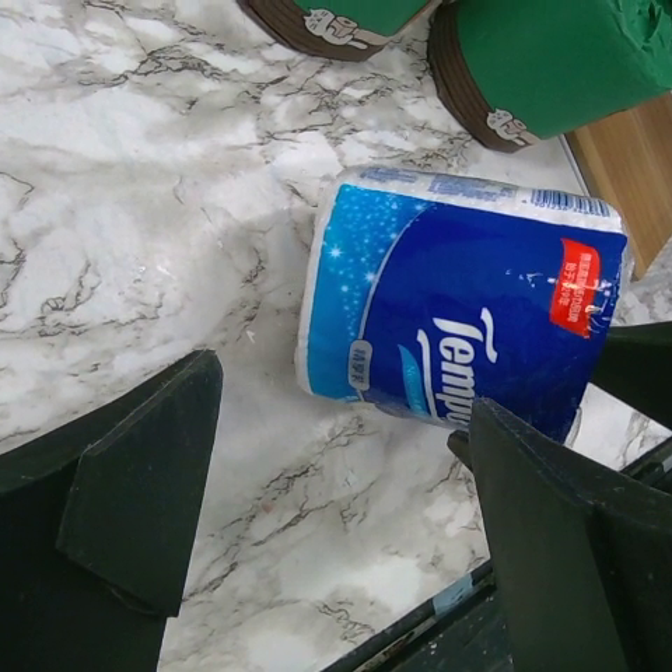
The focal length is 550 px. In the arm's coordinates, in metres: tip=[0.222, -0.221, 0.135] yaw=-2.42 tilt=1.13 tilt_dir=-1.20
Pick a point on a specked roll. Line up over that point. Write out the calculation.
Specked roll: pixel (457, 290)
Spot straight below the gripper: (189, 415)
Error right in the image ≈ 0.055 m
Error up in the image ≈ 0.042 m
Image right, in the arm's axes = (cos(yaw), sin(yaw)) = (cos(-2.42), sin(-2.42)) = (-0.751, -0.661)
Image up, in the arm's axes = (-sin(yaw), cos(yaw)) = (0.661, -0.751)
Move = error right × image right + error up × image up = 0.055 × (-0.751, -0.661) + 0.042 × (0.661, -0.751) = (-0.014, -0.068) m
Goal = tip + move = (0.222, -0.221) + (-0.014, -0.068) = (0.208, -0.289) m
Distance to move = √((-0.014)² + (-0.068)²) = 0.069 m
Lined up before moving (within 0.02 m)? 0.069 ≥ 0.02, so no
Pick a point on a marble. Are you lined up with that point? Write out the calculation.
Marble: pixel (123, 161)
Spot straight below the gripper: (189, 415)
Error right in the image ≈ -0.035 m
Error up in the image ≈ 0.110 m
Image right, in the arm's axes = (cos(yaw), sin(yaw)) = (cos(-2.42), sin(-2.42)) = (-0.751, -0.661)
Image up, in the arm's axes = (-sin(yaw), cos(yaw)) = (0.661, -0.751)
Move = error right × image right + error up × image up = -0.035 × (-0.751, -0.661) + 0.110 × (0.661, -0.751) = (0.099, -0.059) m
Goal = tip + move = (0.222, -0.221) + (0.099, -0.059) = (0.321, -0.280) m
Distance to move = √(0.099² + (-0.059)²) = 0.115 m
Lined up (within 0.02 m)? 0.115 ≥ 0.02, so no
